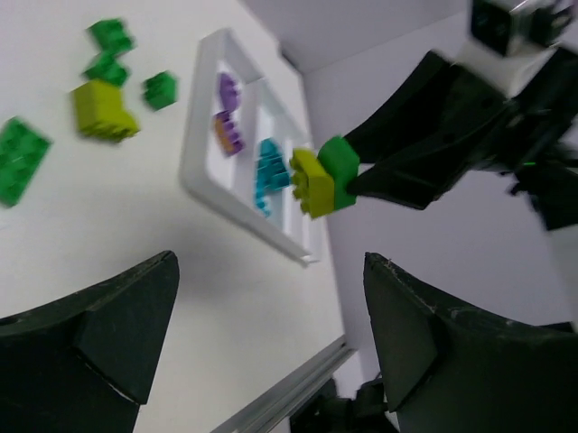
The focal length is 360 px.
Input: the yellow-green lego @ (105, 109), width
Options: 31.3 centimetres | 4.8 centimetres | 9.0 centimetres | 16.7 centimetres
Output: 4.8 centimetres
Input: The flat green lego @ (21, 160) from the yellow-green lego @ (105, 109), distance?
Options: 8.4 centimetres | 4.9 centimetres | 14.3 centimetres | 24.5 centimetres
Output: 8.4 centimetres
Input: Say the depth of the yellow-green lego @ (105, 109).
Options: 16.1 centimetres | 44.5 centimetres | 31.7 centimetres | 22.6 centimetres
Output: 31.7 centimetres
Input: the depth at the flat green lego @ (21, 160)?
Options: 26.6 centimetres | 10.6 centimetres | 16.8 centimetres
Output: 26.6 centimetres
